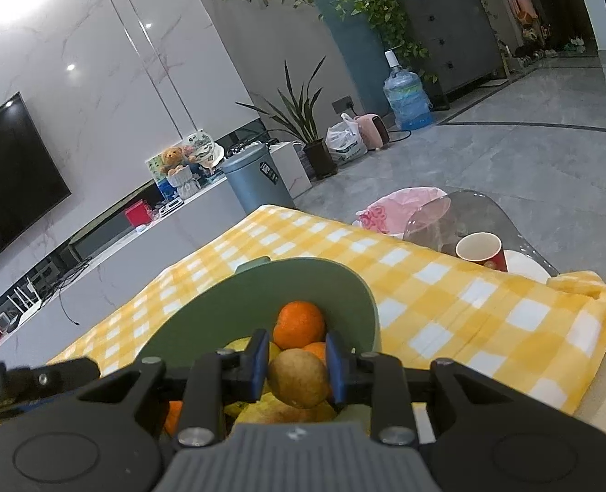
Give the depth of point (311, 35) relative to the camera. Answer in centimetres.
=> 203.4 centimetres
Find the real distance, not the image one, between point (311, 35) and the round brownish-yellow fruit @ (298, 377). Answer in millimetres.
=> 2423 millimetres
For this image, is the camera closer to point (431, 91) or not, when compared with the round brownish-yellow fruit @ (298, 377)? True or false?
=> False
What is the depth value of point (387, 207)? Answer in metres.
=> 0.897 metres
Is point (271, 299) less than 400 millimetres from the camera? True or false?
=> True
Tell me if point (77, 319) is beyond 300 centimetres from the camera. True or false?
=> False
